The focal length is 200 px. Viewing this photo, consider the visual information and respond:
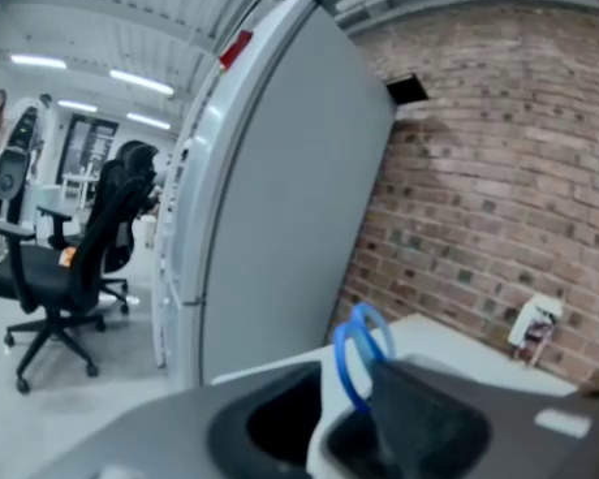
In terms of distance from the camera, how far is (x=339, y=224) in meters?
0.64

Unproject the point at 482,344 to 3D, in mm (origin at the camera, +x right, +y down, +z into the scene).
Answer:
(515, 298, 357)

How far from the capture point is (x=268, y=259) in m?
0.51

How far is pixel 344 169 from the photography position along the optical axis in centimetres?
58.8

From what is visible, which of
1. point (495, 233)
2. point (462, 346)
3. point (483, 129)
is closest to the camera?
point (462, 346)

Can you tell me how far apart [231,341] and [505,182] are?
0.93 m

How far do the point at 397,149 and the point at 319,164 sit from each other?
417mm

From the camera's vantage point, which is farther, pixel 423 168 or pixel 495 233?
pixel 423 168

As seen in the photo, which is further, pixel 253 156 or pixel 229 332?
pixel 229 332

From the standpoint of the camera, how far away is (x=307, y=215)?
0.55 meters

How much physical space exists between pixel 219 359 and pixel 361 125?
0.81 m

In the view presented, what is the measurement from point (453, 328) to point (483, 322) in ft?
0.31

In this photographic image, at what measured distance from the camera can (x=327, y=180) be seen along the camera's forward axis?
0.56 meters

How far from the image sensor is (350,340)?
305mm

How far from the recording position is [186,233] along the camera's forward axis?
1.295 feet

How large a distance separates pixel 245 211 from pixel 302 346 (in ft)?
1.77

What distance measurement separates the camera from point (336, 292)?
724 mm

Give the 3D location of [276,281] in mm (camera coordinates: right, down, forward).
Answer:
(-65, 116, 542)

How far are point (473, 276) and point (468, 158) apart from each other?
0.40 metres

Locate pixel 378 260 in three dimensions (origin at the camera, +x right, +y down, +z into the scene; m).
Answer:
(0.293, 0.078, 0.690)

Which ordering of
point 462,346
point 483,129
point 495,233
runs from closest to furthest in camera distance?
1. point 462,346
2. point 495,233
3. point 483,129

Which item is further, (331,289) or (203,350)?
(331,289)

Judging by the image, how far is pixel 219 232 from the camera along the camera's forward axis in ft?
1.38
